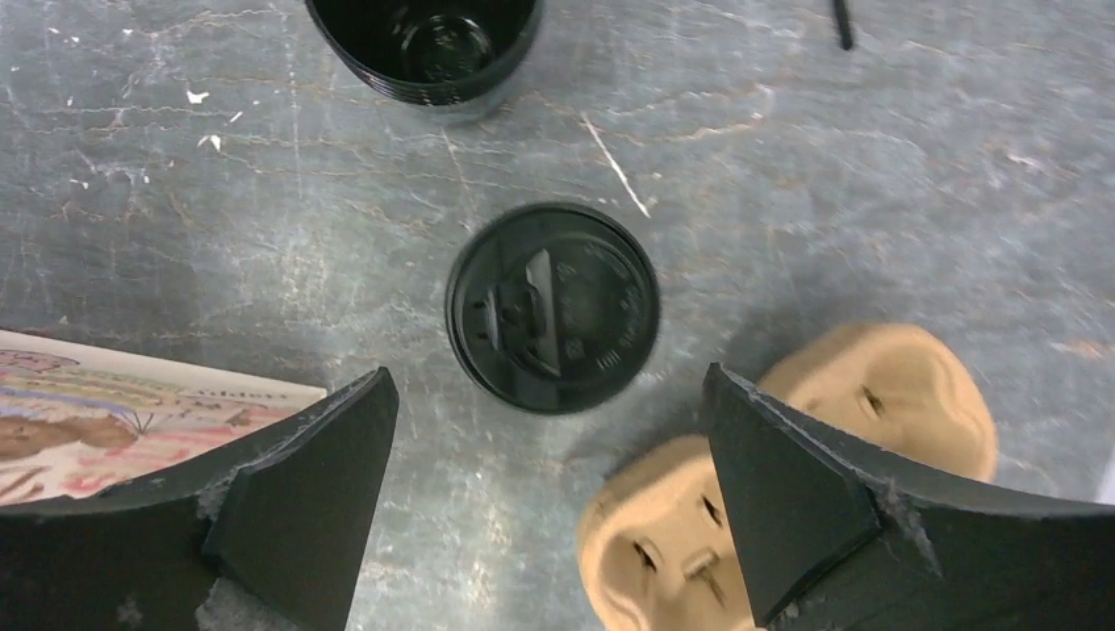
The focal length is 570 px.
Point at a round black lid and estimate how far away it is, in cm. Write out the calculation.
Location: (551, 295)
Edges: (446, 308), (659, 308)
Apparent span = 659 - 446 = 213 px
Actual span ~ 8.6 cm
Depth = focal length * actual span / apparent span = 570 * 8.6 / 213 = 23.0 cm
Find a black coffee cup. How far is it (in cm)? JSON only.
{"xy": [435, 51], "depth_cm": 29.2}
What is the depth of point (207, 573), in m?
0.068
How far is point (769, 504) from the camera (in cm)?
10.4
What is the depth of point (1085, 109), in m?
0.349
